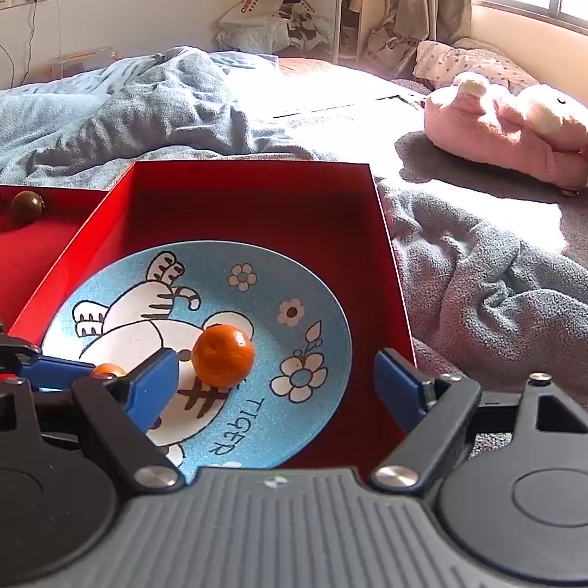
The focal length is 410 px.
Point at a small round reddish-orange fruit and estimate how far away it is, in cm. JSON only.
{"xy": [222, 355], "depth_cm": 23.3}
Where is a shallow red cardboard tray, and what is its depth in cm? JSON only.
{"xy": [319, 214], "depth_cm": 38.3}
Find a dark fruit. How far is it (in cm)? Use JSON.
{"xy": [28, 205], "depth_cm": 40.5}
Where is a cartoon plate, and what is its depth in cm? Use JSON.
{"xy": [156, 298], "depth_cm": 30.8}
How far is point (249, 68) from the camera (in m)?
1.166
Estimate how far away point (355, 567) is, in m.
0.039
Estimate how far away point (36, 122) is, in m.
0.606
